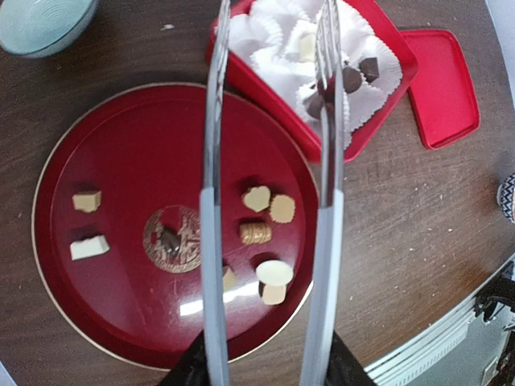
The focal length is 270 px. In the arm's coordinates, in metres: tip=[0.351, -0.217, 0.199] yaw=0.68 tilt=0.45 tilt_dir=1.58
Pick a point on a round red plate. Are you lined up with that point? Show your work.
Round red plate: at (133, 301)
Spot straight below the gripper: (213, 238)
Offset right in the picture ≈ -0.092 m
Offset up in the picture ≈ -0.069 m
Picture right, in the arm's axes = (cos(yaw), sin(yaw)) = (cos(0.68), sin(0.68)) = (0.778, 0.629)
Picture up, in the arm's axes = (-sin(yaw), cos(yaw)) = (-0.629, 0.778)
Move = offset right · picture right + offset up · picture up = -0.092 · (0.778, 0.629) + (-0.069) · (-0.629, 0.778) = (-0.028, -0.112) m
Target = tip + move = (0.351, -0.217) + (-0.028, -0.112) = (0.323, -0.329) m
Distance to move = √((-0.028)² + (-0.112)²) = 0.115 m
Lined up (within 0.02 m)? 0.115 ≥ 0.02, so no
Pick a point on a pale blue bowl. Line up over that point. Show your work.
Pale blue bowl: at (68, 16)
Spot straight below the gripper: (213, 238)
Offset right in the picture ≈ -0.148 m
Offset up in the picture ≈ 0.212 m
Picture right, in the arm's axes = (cos(yaw), sin(yaw)) = (cos(0.68), sin(0.68)) = (0.778, 0.629)
Picture up, in the arm's axes = (-sin(yaw), cos(yaw)) = (-0.629, 0.778)
Move = offset right · picture right + offset up · picture up = -0.148 · (0.778, 0.629) + 0.212 · (-0.629, 0.778) = (-0.248, 0.072) m
Target = tip + move = (0.351, -0.217) + (-0.248, 0.072) = (0.103, -0.145) m
Distance to move = √((-0.248)² + 0.072²) = 0.258 m
Lined up already (within 0.02 m)? 0.258 ≥ 0.02, so no
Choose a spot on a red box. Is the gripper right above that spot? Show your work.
Red box: at (240, 76)
Spot straight below the gripper: (213, 238)
Offset right in the picture ≈ 0.018 m
Offset up in the picture ≈ 0.156 m
Picture right, in the arm's axes = (cos(yaw), sin(yaw)) = (cos(0.68), sin(0.68)) = (0.778, 0.629)
Picture up, in the arm's axes = (-sin(yaw), cos(yaw)) = (-0.629, 0.778)
Move = offset right · picture right + offset up · picture up = 0.018 · (0.778, 0.629) + 0.156 · (-0.629, 0.778) = (-0.084, 0.133) m
Target = tip + move = (0.351, -0.217) + (-0.084, 0.133) = (0.267, -0.084) m
Distance to move = √((-0.084)² + 0.133²) = 0.157 m
Lined up (within 0.02 m)? 0.157 ≥ 0.02, so no
